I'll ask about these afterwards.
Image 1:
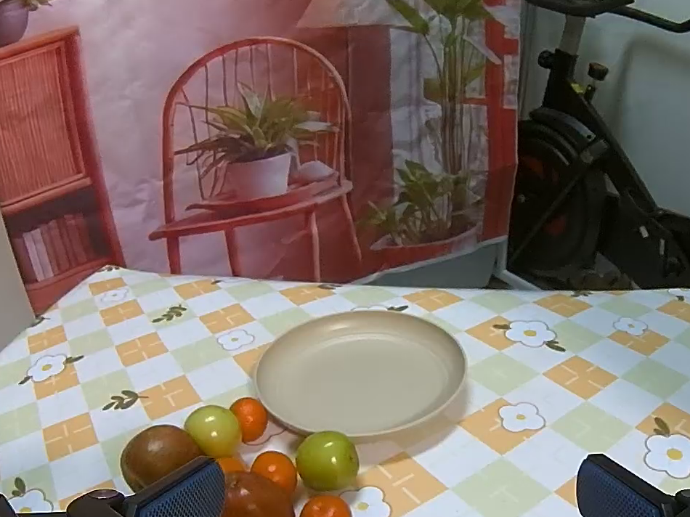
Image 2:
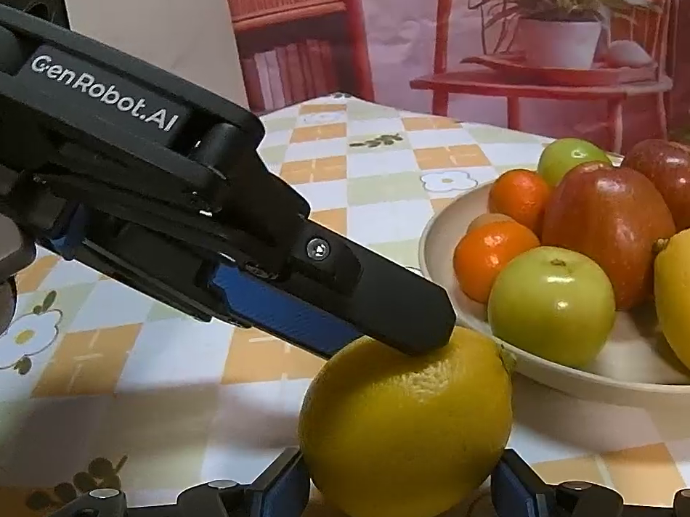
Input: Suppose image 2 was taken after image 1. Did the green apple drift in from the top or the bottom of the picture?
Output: the bottom
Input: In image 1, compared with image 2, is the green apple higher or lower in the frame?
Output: lower
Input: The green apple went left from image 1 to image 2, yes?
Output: no
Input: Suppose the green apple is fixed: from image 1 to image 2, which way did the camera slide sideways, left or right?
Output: left
